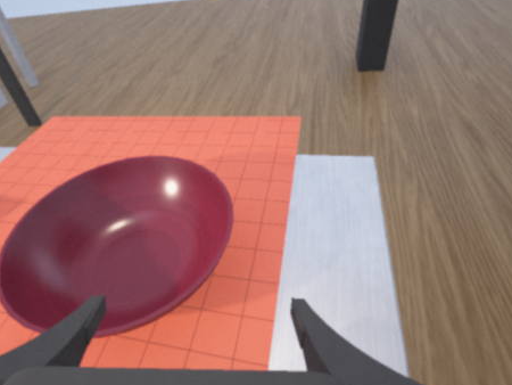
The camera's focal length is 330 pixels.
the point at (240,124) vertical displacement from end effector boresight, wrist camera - 1.5 inches up
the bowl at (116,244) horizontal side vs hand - left
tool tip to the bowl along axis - 5.4 inches
